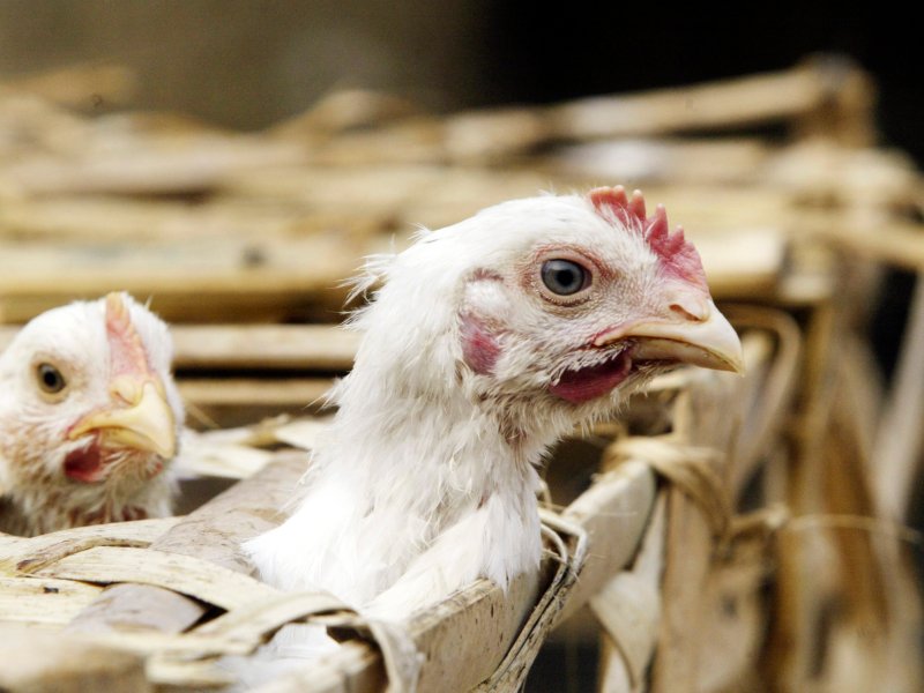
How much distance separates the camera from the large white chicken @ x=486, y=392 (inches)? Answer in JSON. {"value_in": 14.5}
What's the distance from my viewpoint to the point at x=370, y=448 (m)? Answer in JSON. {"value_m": 0.373}
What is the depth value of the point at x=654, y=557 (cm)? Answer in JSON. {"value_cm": 46.1}
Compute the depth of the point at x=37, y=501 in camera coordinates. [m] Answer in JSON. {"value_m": 0.468}
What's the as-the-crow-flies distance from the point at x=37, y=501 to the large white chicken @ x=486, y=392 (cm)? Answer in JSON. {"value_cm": 16.2}
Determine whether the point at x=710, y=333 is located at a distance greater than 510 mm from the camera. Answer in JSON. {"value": false}
